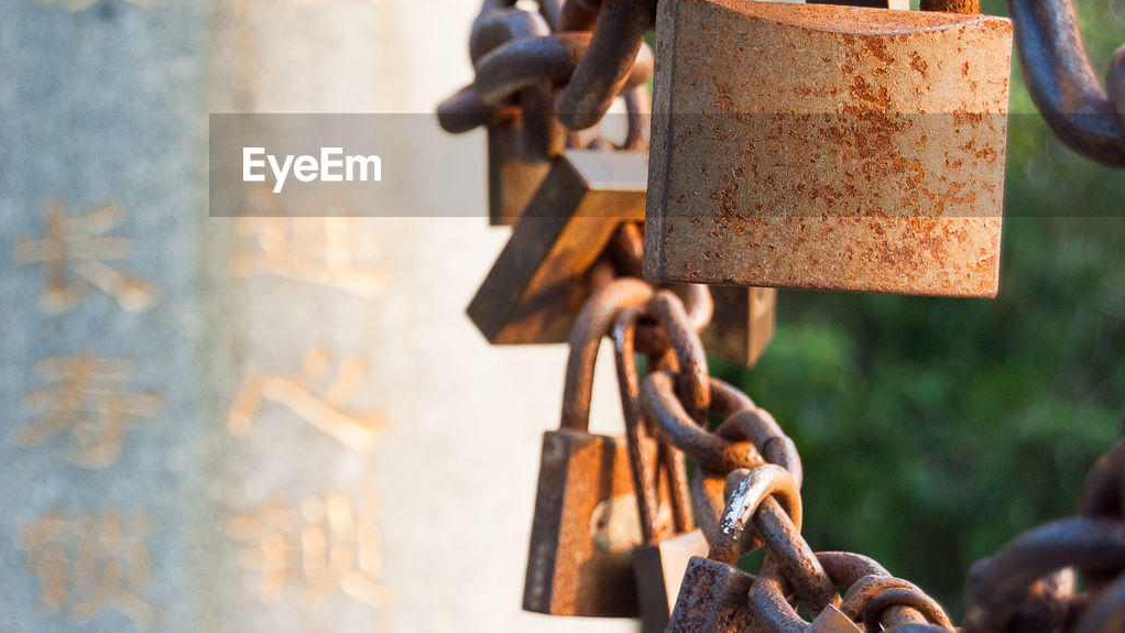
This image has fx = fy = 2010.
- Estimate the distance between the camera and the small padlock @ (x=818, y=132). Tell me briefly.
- Roughly 0.302 m.
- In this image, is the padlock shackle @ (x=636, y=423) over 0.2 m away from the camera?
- yes
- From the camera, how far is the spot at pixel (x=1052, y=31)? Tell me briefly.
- Maybe 0.274 m.
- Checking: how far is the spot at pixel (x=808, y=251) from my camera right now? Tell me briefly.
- It's 0.301 m away.
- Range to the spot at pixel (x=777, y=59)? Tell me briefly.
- The spot at pixel (x=777, y=59) sits about 0.302 m away.
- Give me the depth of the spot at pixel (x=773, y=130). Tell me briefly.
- Around 0.302 m.
